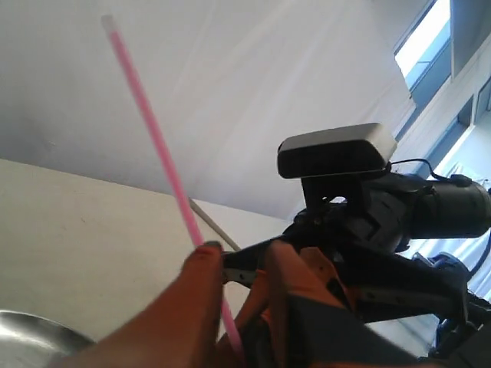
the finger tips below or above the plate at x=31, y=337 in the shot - above
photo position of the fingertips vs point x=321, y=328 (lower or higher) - higher
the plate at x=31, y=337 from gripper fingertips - 39.0cm
